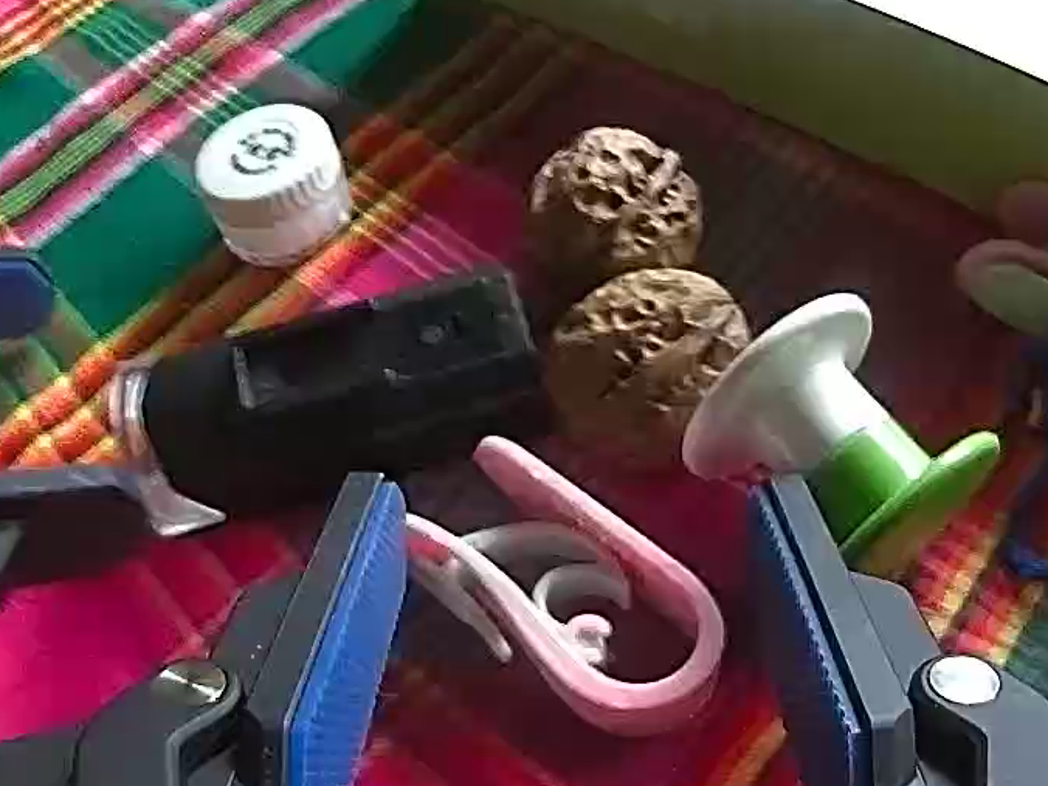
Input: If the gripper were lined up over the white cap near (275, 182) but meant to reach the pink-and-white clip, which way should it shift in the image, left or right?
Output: right
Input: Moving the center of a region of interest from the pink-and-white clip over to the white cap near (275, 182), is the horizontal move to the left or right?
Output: left
